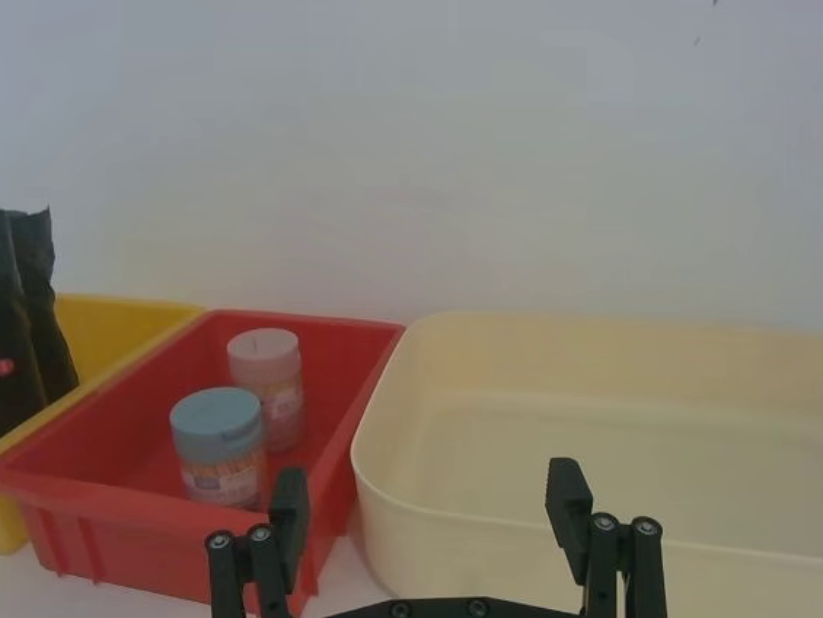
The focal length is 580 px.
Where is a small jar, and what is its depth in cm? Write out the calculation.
Location: (217, 421)
Edges: (179, 454), (263, 446)
Span in pixels = √((263 − 179)² + (454 − 446)²) = 84 px
Real span ≈ 4.3 cm
Depth = focal length × real span / span in pixels = 580 × 4.3 / 84 = 29.7 cm
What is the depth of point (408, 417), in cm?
40.6
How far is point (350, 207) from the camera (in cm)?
47.2
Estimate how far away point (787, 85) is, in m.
0.36
